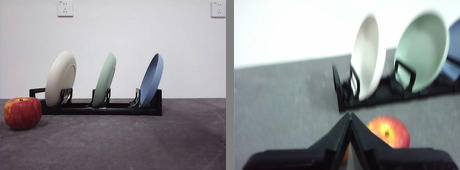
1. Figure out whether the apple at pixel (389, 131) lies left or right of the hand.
right
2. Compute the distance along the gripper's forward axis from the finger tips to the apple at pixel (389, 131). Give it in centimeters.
10.7
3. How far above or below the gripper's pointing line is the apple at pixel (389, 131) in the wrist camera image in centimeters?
8.6 down
